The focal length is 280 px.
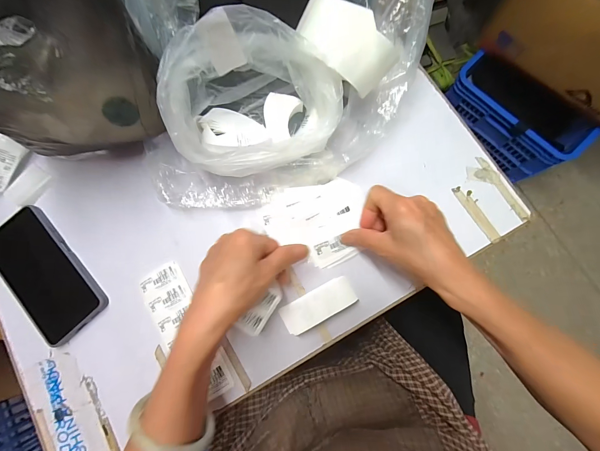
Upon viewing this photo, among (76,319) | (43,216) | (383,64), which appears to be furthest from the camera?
(43,216)

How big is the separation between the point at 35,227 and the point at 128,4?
0.904 ft

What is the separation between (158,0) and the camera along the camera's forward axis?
0.295 metres

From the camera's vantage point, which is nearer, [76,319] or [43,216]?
[76,319]

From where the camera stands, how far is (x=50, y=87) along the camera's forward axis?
0.219 meters

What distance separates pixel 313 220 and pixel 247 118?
0.146 metres

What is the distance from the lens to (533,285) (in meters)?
1.018

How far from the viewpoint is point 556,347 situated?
0.757 feet

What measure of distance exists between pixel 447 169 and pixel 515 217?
0.094m

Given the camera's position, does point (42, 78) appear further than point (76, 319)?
No

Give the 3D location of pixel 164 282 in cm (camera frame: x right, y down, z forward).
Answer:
(-15.9, 6.6, 32.2)

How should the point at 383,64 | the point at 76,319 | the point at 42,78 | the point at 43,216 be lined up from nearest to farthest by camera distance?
the point at 42,78
the point at 383,64
the point at 76,319
the point at 43,216

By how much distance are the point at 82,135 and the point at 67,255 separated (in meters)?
0.148

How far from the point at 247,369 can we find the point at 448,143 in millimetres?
359

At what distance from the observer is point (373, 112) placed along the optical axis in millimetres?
330

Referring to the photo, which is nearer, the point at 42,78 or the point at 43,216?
the point at 42,78

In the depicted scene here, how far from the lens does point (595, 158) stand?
1.046m

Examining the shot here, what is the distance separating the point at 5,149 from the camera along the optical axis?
336mm

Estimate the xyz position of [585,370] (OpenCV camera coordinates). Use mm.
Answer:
(227, 115, 224)

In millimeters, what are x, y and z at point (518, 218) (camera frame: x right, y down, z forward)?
(254, -8, 326)

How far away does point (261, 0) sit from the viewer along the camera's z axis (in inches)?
11.80

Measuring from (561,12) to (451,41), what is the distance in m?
0.469

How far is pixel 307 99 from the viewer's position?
30.0 cm
